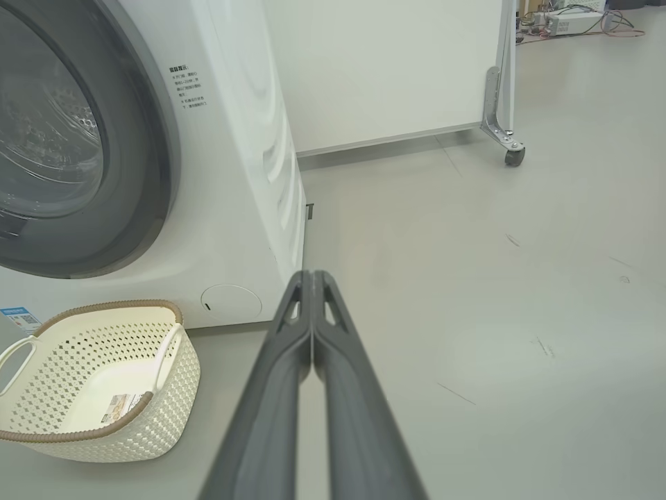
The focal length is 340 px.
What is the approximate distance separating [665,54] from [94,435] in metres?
2.593

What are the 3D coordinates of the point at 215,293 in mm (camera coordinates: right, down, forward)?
(-204, 75, 564)

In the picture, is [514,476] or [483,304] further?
[483,304]

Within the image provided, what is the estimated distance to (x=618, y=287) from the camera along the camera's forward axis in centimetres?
62.2

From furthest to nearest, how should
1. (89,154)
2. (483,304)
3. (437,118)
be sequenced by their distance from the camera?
(437,118)
(483,304)
(89,154)

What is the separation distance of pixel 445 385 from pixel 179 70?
536mm

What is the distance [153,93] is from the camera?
1.170 feet

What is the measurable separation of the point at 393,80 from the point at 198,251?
80.2cm

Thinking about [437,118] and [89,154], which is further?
[437,118]

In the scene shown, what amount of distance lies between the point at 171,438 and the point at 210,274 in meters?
0.253

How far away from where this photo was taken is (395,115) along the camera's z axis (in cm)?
108.1

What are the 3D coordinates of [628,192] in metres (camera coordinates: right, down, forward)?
(0.683, -0.133, 0.851)

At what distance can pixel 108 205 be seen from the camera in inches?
16.70

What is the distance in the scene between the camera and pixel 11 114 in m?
0.410

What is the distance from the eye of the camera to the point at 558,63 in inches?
73.46

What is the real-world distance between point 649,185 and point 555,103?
0.670 m

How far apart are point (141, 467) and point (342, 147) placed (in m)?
0.990

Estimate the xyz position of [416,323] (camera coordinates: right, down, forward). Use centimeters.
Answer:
(14.6, 13.2, 61.3)

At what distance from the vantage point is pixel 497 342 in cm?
56.2

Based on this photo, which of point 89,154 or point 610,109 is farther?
point 610,109

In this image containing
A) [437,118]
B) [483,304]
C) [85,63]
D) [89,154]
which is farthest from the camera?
[437,118]

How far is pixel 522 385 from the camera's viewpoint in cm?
49.6

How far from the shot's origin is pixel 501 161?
1.062 m
